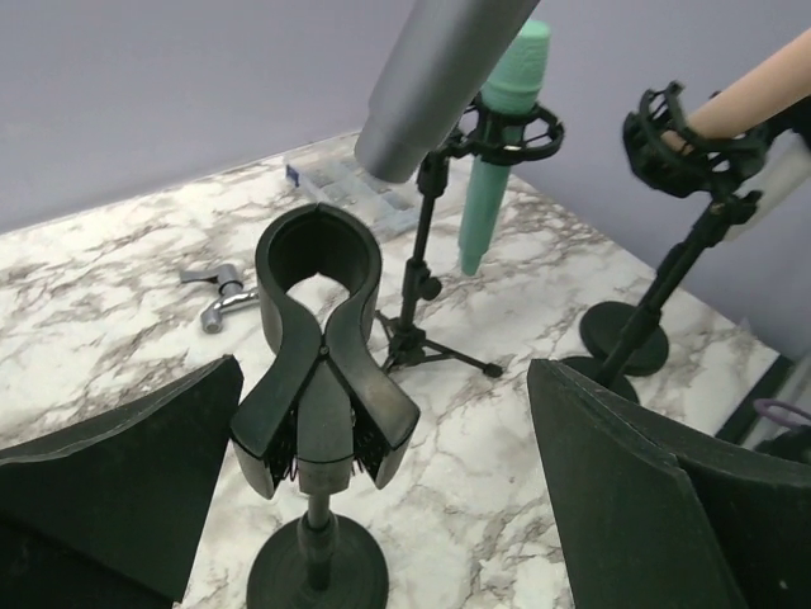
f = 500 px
<question>Going sideways, which direction moves the gripper away from the microphone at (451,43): right or left?</question>
<answer>left</answer>
<question>In the picture, do the jaws of the gripper sit to the left or to the right of the clip stand at (485,142)?</question>
<answer>left</answer>
<question>To get the clip stand at (485,142) over to the microphone, would it have to move closer to the camera or farther from the camera?</question>
<answer>closer</answer>
